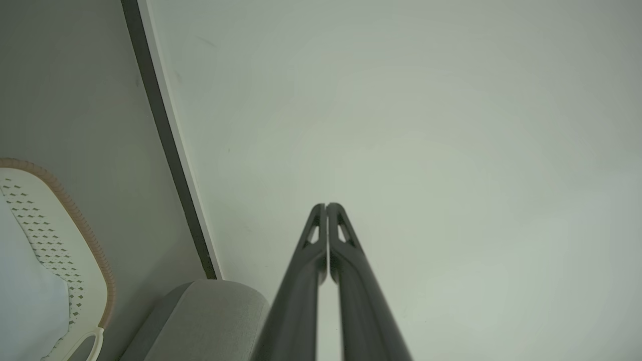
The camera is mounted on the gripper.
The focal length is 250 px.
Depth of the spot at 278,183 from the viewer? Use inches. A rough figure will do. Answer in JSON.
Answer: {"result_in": 31}
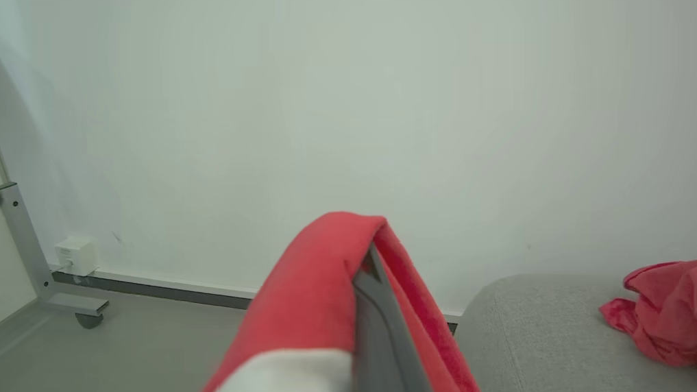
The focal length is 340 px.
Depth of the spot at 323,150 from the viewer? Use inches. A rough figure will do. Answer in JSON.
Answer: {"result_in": 28}
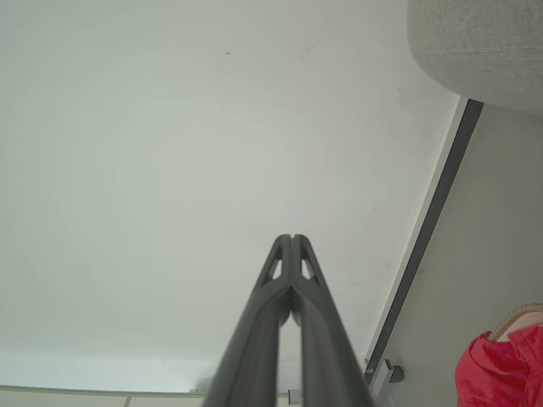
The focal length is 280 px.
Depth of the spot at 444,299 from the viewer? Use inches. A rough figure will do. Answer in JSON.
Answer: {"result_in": 28}
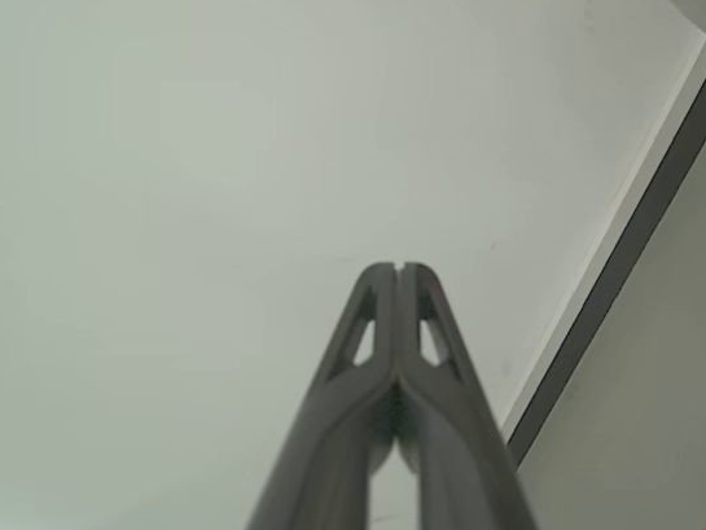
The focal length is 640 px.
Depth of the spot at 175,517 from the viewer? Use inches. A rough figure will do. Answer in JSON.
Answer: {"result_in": 41}
